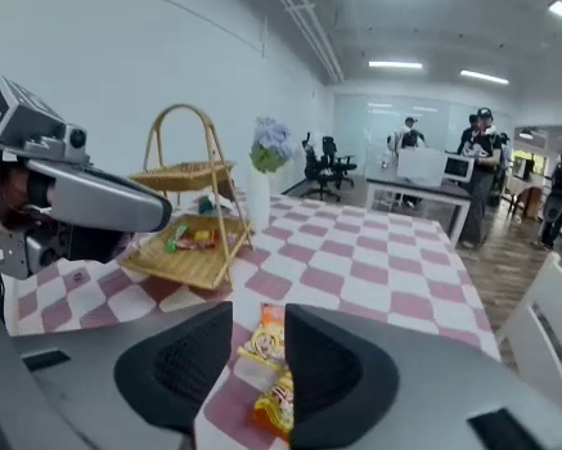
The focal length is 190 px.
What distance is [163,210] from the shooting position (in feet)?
0.393

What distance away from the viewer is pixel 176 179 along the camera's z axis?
257 mm

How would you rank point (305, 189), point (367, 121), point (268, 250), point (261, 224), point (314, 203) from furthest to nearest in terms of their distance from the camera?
point (367, 121) → point (305, 189) → point (314, 203) → point (261, 224) → point (268, 250)

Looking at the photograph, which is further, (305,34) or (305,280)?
(305,34)

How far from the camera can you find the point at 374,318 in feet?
0.978

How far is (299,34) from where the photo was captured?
2.446m

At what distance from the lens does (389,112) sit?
406.7 centimetres

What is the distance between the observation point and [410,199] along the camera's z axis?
9.536 feet

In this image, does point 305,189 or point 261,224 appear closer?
point 261,224

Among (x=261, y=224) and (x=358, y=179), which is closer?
(x=261, y=224)

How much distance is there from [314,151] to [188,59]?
91.79 inches

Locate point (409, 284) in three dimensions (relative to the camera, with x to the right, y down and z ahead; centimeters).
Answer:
(26.6, 12.6, 36.4)

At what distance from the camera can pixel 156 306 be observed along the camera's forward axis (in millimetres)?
292

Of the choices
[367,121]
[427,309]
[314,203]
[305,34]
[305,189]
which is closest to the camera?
[427,309]

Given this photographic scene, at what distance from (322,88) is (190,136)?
4.168m

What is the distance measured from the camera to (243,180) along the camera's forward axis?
2098mm

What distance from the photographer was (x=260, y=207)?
0.536 m

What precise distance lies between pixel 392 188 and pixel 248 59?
74.99 inches

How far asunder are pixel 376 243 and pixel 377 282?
169mm

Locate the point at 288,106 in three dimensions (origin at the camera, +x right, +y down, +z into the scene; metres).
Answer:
(0.150, -1.828, 2.669)

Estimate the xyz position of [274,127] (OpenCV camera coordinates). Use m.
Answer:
(-0.013, -0.239, 0.442)

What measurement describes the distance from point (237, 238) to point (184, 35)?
1.607 m

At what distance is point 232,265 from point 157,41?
1.495 m
